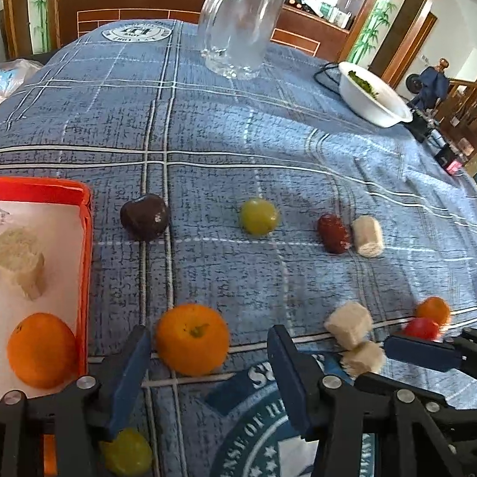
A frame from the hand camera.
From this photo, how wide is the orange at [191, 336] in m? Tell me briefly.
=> About 0.035 metres.
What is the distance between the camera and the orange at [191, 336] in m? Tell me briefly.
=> Roughly 0.114 metres from the viewpoint.
